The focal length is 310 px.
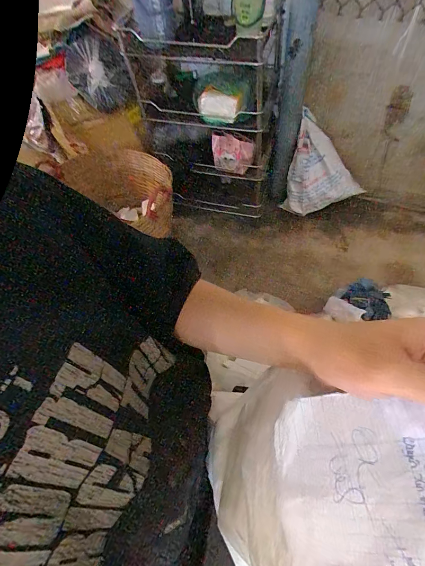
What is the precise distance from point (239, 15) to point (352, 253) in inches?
53.13

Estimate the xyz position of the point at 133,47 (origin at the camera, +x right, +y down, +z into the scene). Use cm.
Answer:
(-32.0, -96.1, 125.6)

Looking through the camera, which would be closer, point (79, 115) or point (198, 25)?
point (198, 25)

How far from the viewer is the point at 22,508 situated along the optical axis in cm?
20.4

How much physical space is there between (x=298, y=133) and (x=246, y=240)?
0.681m

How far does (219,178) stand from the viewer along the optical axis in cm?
171.7

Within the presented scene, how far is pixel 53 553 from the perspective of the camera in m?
0.223

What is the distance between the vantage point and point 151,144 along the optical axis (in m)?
1.558

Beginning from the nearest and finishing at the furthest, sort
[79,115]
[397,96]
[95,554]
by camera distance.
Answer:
1. [95,554]
2. [397,96]
3. [79,115]

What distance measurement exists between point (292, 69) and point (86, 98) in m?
0.925

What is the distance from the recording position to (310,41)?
1193mm

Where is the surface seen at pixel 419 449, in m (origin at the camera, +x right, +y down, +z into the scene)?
(0.125, 0.100, 0.181)

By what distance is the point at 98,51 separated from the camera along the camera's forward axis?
1243 millimetres

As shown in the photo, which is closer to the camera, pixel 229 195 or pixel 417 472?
pixel 417 472

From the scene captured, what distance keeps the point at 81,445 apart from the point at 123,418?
4.5 centimetres

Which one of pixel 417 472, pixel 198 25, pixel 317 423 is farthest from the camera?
pixel 198 25

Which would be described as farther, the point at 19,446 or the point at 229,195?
the point at 229,195

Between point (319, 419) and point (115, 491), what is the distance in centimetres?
18.4

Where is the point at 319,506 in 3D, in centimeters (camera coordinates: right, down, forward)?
(7.0, 14.5, 19.9)

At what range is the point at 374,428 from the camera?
20.1 cm

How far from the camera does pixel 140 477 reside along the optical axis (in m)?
0.290

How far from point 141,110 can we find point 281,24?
0.695 metres

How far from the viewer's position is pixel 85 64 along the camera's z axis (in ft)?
4.124
